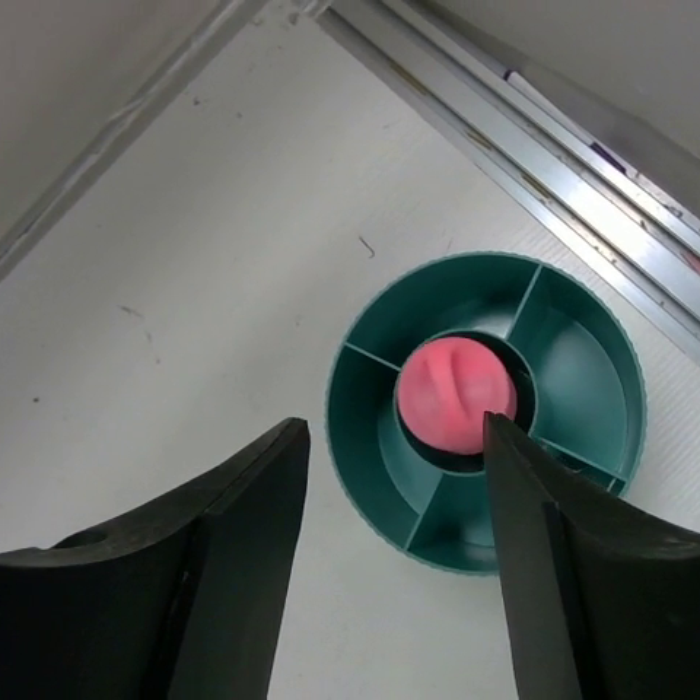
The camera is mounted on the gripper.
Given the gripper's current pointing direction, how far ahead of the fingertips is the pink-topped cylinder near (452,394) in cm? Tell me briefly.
Something like 3.8 centimeters.

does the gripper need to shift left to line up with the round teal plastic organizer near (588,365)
no

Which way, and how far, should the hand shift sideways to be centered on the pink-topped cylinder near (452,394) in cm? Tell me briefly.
Something like 1.8 centimeters to the right.

